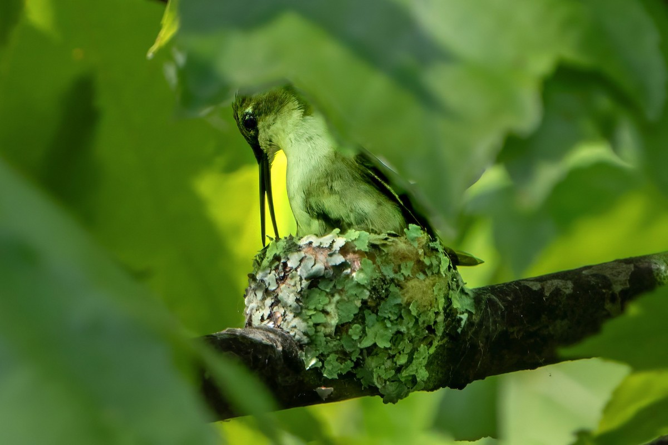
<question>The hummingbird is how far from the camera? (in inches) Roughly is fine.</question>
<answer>Around 8 inches.</answer>
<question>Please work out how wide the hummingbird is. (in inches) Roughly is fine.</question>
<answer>Around 1 inch.</answer>
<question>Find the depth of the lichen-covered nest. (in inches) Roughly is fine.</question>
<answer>Around 8 inches.</answer>
